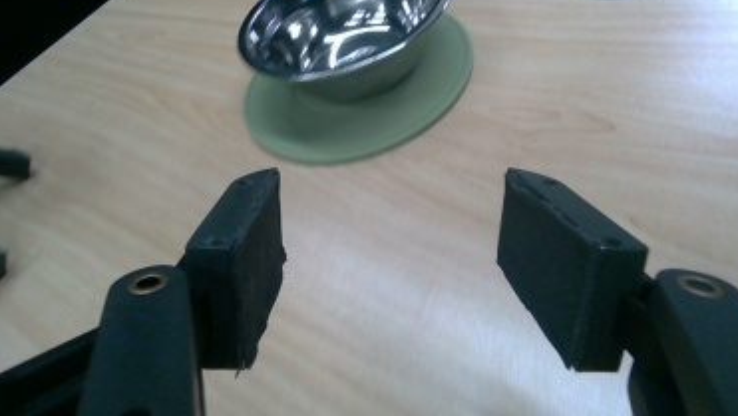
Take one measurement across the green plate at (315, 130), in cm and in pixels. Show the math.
Actual span: about 14.8 cm
Edges: (250, 135), (472, 65)
Span in pixels = sqrt((472 - 250)^2 + (135 - 65)^2) = 233 px
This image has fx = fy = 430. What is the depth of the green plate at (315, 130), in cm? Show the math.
Depth = focal length * actual span / span in pixels = 430 * 14.8 / 233 = 27.3 cm
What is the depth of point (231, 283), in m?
0.071
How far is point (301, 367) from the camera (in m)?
0.185
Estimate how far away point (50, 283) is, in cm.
26.2
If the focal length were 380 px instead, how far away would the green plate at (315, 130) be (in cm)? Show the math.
Depth = focal length * actual span / span in pixels = 380 * 14.8 / 233 = 24.1 cm
